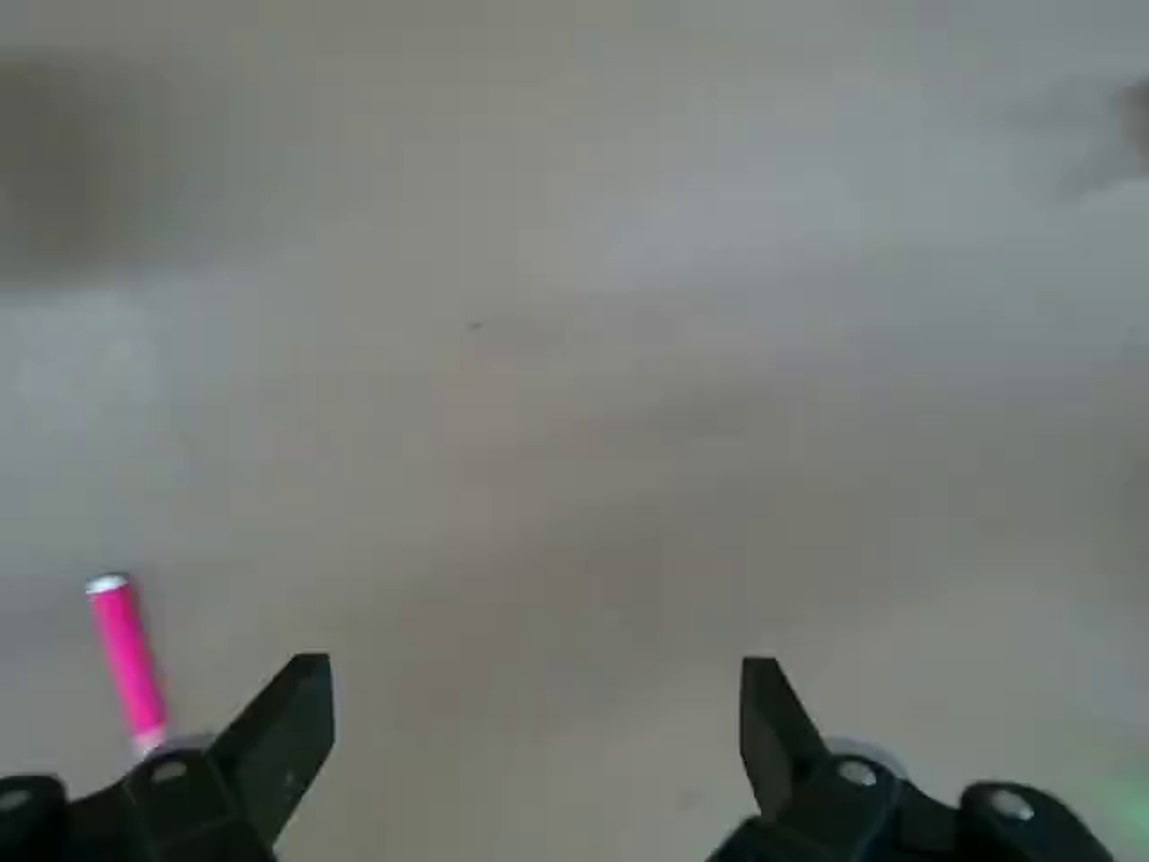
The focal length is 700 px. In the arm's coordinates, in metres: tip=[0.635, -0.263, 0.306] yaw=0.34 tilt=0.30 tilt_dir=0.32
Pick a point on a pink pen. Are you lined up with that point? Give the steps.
Pink pen: at (124, 656)
Where the gripper would land: (431, 459)
Offset right in the picture ≈ -0.183 m
Offset up in the picture ≈ -0.108 m
Picture right, in the arm's axes = (cos(yaw), sin(yaw)) = (cos(0.34), sin(0.34)) = (0.943, 0.333)
Picture up, in the arm's axes = (-sin(yaw), cos(yaw)) = (-0.333, 0.943)
Move = offset right × picture right + offset up × picture up = -0.183 × (0.943, 0.333) + (-0.108) × (-0.333, 0.943) = (-0.137, -0.163) m
Target = tip + move = (0.635, -0.263) + (-0.137, -0.163) = (0.498, -0.426) m
Length of the move = √((-0.137)² + (-0.163)²) = 0.213 m
Lined up (within 0.02 m)? 0.213 ≥ 0.02, so no
